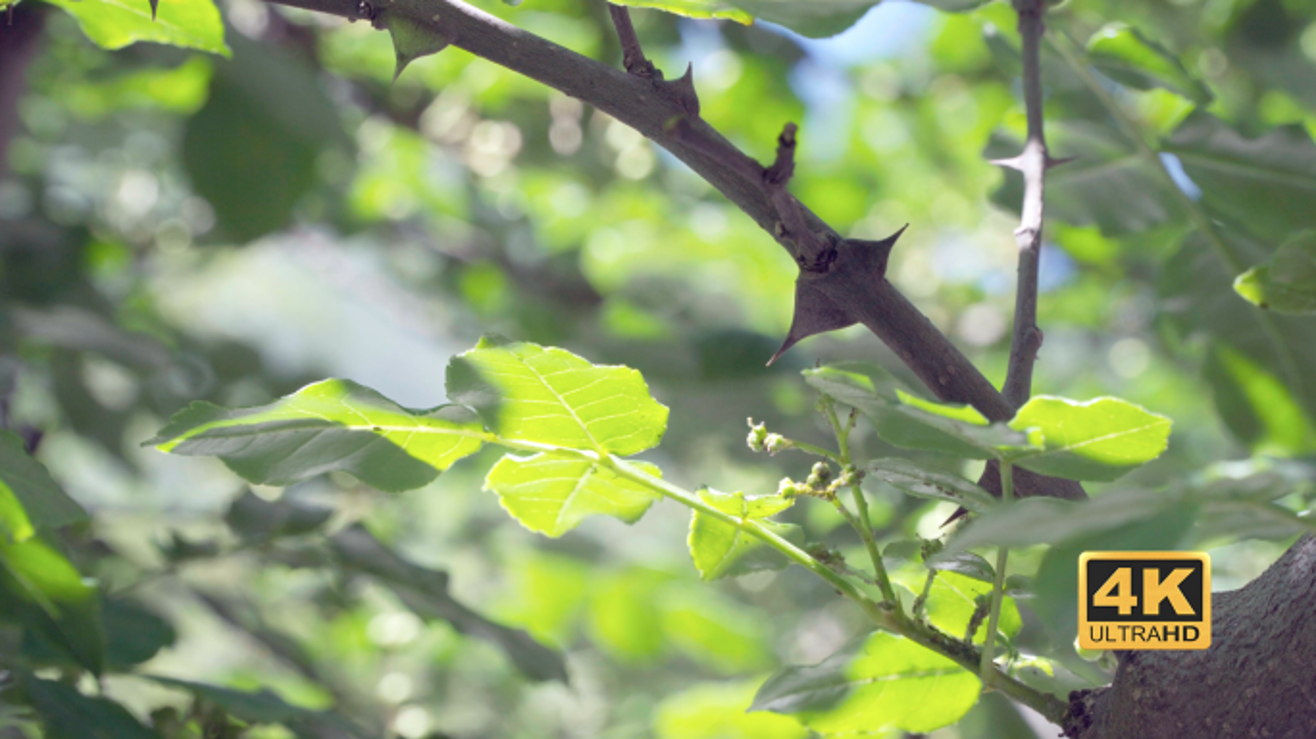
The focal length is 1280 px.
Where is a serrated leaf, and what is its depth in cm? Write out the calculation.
Pixel: (328, 437)
Endpoints: (151, 441), (481, 441)
Apparent size = 481 - 151 = 330 px
Physical size ~ 5.9 cm
Distance = focal length * physical size / apparent size = 1280 * 5.9 / 330 = 22.9 cm
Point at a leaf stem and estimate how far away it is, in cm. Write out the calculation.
Pixel: (997, 580)
Endpoints: (984, 686), (1009, 460)
Apparent size = sqrt((1009 - 984)**2 + (686 - 460)**2) = 227 px
Physical size ~ 3.9 cm
Distance = focal length * physical size / apparent size = 1280 * 3.9 / 227 = 22.0 cm
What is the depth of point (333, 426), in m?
0.23
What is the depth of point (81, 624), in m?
0.30
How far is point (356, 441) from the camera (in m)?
0.23
